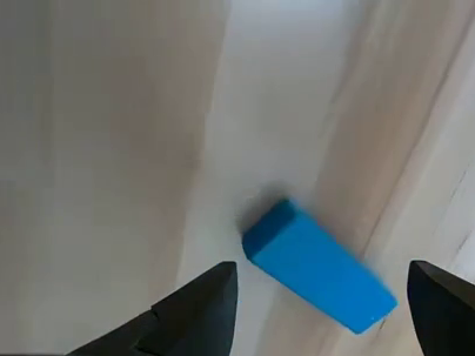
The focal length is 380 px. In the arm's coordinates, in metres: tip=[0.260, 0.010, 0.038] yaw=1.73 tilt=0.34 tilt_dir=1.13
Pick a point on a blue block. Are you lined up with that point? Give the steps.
Blue block: at (292, 248)
Spot straight below the gripper: (288, 219)
Error right in the picture ≈ 0.001 m
Error up in the picture ≈ -0.012 m
Picture right, in the arm's axes = (cos(yaw), sin(yaw)) = (cos(1.73), sin(1.73)) = (-0.159, 0.987)
Picture up, in the arm's axes = (-sin(yaw), cos(yaw)) = (-0.987, -0.159)
Move = error right × picture right + error up × picture up = 0.001 × (-0.159, 0.987) + (-0.012) × (-0.987, -0.159) = (0.012, 0.003) m
Goal = tip + move = (0.260, 0.010) + (0.012, 0.003) = (0.272, 0.013) m
Length of the move = √(0.012² + 0.003²) = 0.012 m
Lined up (within 0.02 m)? 0.012 < 0.02, so yes
